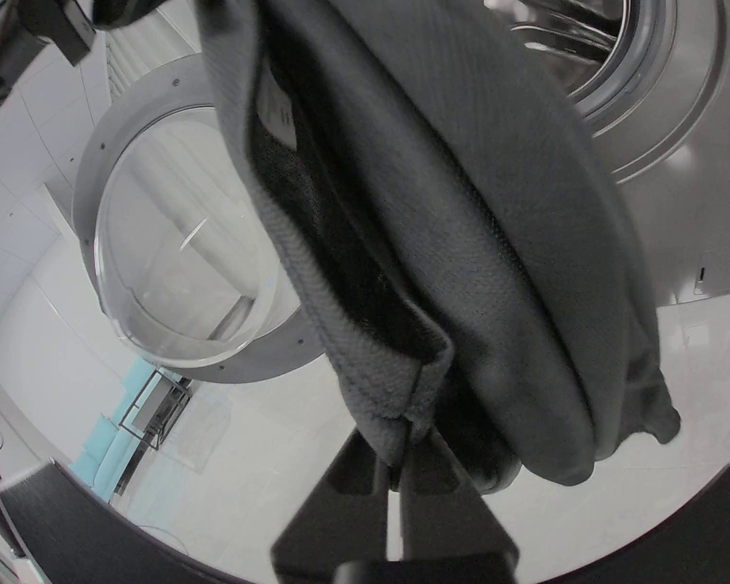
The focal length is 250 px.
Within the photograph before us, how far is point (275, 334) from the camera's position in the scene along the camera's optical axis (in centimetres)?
32.9

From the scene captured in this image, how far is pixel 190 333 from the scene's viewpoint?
1.020 ft

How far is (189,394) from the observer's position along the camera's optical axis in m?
2.194

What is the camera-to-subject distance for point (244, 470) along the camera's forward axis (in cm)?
70.1

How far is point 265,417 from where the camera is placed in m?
0.851

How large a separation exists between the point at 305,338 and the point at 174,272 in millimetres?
194

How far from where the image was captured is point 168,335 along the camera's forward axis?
285mm

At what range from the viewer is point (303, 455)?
58.5 cm

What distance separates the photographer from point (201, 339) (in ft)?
1.029

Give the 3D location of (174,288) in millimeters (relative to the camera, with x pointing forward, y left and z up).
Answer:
(283, 251, -1)

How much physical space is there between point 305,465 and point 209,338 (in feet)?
1.454

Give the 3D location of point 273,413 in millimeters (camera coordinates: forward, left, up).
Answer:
(833, 332, -440)

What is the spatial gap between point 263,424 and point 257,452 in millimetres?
114

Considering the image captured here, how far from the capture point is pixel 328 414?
0.637m

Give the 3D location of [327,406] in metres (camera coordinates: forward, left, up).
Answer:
(0.665, 0.107, -0.319)
